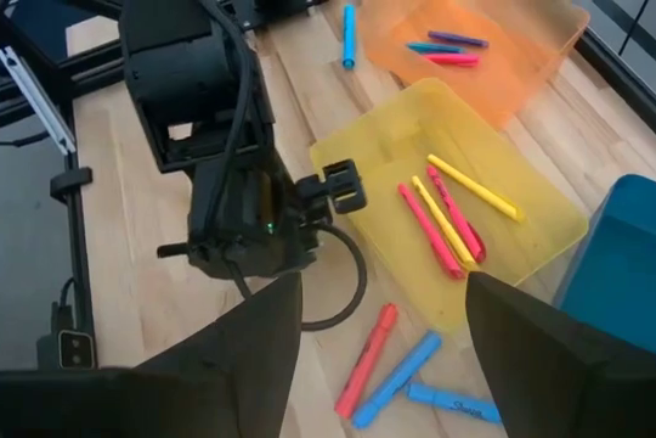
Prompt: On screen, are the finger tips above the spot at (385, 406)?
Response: Yes.

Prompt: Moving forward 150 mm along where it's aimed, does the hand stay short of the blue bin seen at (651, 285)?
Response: Yes.

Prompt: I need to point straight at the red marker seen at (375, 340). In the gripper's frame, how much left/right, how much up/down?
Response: Right 16 mm, down 204 mm.

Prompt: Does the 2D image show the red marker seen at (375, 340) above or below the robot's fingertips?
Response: Below.

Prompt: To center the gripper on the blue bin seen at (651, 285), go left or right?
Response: Right.

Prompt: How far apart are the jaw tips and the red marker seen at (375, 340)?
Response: Approx. 319 mm.

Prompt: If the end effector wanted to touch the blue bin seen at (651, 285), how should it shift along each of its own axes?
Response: Right 307 mm, down 152 mm, forward 266 mm.

